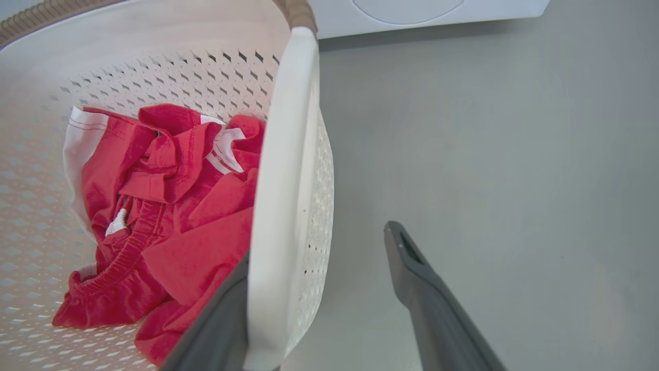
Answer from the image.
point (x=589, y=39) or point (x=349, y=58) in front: Point (x=589, y=39).
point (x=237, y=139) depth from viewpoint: 20.7 centimeters.
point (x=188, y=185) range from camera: 21.3 centimeters.
